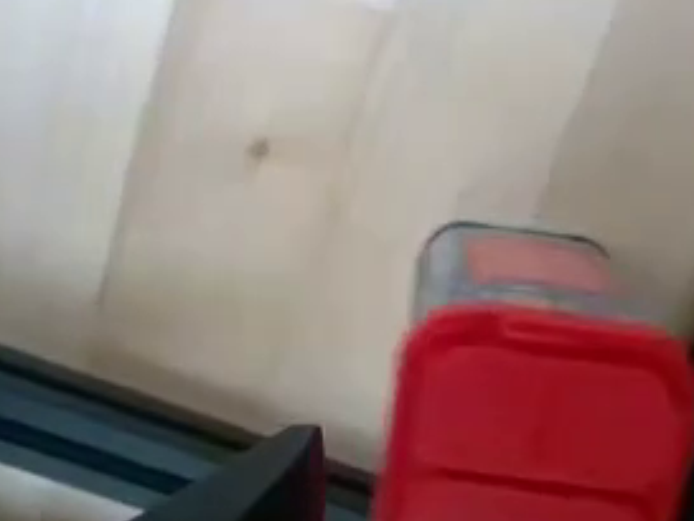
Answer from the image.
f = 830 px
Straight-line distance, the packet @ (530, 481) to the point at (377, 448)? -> approx. 0.093 meters
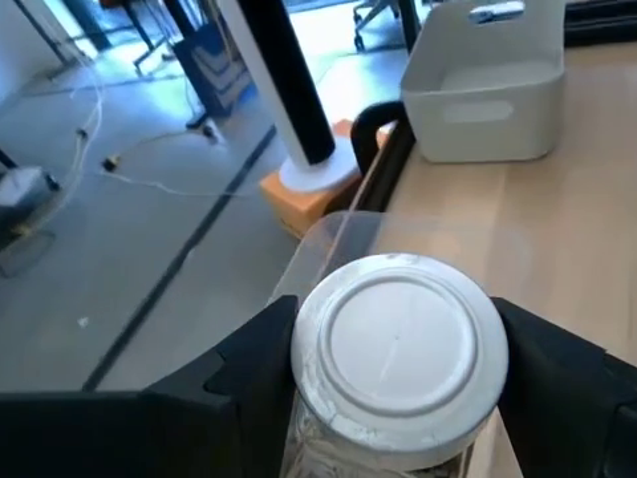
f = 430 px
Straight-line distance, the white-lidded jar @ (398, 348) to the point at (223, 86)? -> approx. 2.902 meters
